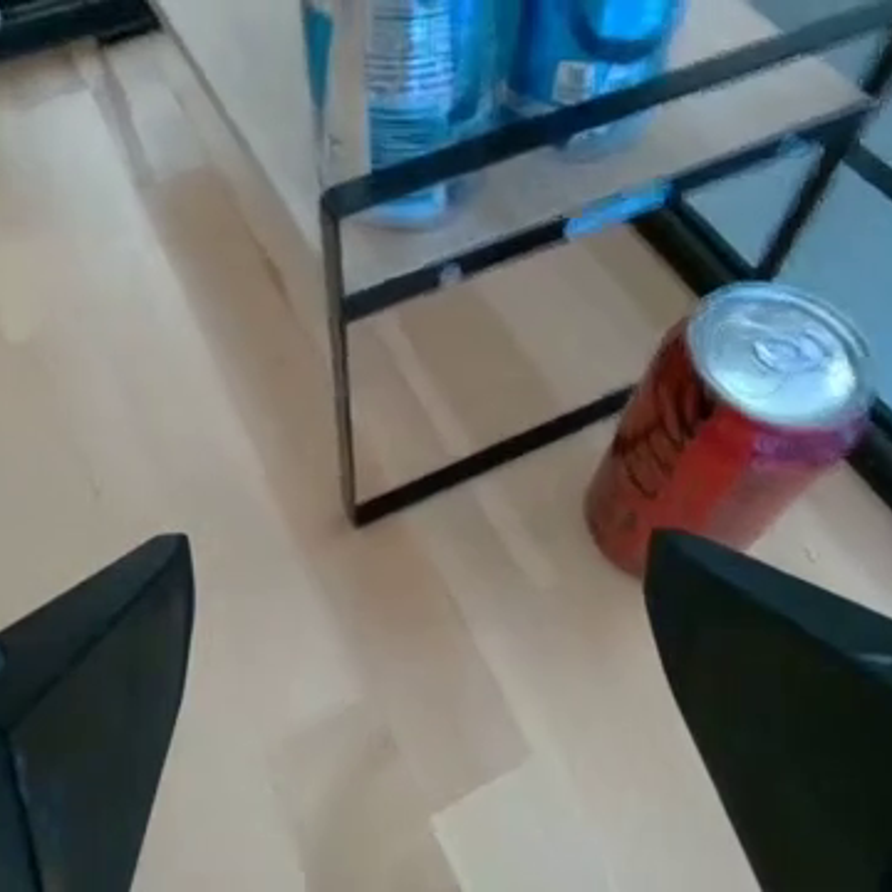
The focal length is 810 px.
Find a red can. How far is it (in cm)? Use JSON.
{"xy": [737, 427], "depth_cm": 24.2}
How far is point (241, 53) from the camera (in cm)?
28.9
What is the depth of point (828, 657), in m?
0.073
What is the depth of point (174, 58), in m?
0.540
